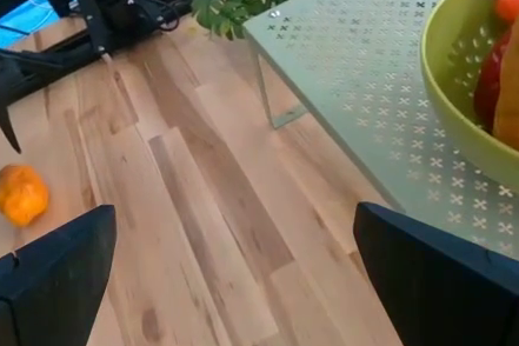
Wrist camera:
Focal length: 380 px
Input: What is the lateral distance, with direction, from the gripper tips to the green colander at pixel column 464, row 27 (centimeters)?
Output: Looks like 13.1 cm right.
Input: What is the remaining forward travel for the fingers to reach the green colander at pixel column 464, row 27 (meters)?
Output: 0.123 m forward.
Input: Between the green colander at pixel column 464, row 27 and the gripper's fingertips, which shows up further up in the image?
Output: In the image, the green colander at pixel column 464, row 27 appears further up.
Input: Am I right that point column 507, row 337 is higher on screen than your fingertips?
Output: No.
